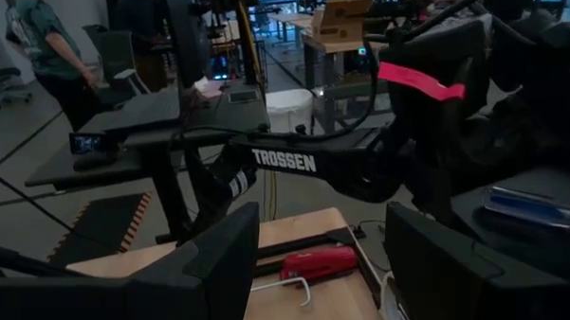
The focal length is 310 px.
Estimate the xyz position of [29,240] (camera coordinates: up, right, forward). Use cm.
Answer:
(-58.7, -184.9, 222.9)

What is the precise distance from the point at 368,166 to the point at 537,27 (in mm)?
167

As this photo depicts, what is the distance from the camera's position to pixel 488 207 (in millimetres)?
293

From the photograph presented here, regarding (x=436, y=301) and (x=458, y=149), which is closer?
(x=436, y=301)

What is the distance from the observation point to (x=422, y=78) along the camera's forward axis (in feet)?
0.693

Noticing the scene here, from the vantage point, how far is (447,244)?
2.77 inches

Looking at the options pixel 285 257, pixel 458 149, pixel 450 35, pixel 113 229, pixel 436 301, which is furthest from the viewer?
pixel 113 229

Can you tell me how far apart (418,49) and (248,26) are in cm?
103.7

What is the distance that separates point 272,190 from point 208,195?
3.535 ft

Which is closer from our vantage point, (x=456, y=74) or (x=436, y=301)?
(x=436, y=301)

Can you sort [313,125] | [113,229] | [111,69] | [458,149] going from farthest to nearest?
[111,69] → [313,125] → [113,229] → [458,149]

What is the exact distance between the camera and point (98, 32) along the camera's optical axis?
3.024 metres

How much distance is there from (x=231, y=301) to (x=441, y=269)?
5.1cm

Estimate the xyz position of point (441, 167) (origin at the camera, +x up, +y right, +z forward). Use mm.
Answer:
(-5, 120, 231)

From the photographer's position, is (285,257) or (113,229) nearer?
(285,257)

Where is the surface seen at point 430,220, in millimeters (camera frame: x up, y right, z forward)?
(-17, 42, 88)

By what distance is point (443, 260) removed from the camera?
0.068 m

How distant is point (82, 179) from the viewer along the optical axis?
97.0 cm

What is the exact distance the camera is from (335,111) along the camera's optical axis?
235.5cm

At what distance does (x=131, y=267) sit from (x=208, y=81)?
2.932ft

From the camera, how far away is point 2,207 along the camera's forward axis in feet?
8.717

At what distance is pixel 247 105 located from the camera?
1.134 m

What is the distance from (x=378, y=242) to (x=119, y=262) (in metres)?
1.415
